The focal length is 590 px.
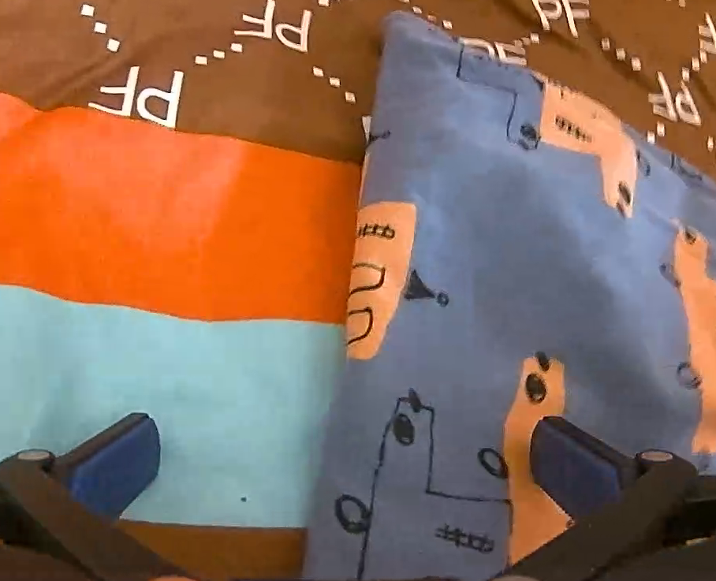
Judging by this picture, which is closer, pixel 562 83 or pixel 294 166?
pixel 294 166

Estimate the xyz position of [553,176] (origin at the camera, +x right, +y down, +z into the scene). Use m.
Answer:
(0.068, -0.039, 0.193)

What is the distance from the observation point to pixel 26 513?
0.071 metres

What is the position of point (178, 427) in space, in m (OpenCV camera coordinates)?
(-0.046, 0.036, 0.145)

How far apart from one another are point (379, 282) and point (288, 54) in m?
0.119

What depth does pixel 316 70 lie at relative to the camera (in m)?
0.237

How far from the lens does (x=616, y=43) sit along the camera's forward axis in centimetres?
26.9

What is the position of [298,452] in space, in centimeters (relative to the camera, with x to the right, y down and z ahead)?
(-1.6, 4.4, 15.3)

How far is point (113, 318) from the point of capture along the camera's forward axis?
15.5 cm

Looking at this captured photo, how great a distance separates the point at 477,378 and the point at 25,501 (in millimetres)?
124

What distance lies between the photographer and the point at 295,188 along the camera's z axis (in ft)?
0.679

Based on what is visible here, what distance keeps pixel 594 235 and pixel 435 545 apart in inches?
4.40

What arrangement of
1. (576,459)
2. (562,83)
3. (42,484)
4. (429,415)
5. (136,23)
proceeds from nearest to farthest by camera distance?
(42,484)
(576,459)
(429,415)
(136,23)
(562,83)

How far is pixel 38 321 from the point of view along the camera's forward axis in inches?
5.48

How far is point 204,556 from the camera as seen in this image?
132mm

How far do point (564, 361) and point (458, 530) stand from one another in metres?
0.062

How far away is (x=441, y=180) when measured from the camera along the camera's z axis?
0.619 feet

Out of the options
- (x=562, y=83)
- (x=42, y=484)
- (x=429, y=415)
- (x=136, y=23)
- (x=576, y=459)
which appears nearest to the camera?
(x=42, y=484)

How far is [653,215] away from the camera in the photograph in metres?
0.200

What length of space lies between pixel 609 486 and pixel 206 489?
0.315ft

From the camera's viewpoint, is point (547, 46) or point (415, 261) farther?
point (547, 46)

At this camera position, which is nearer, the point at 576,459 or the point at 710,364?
the point at 576,459

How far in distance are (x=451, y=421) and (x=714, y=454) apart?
0.087 metres
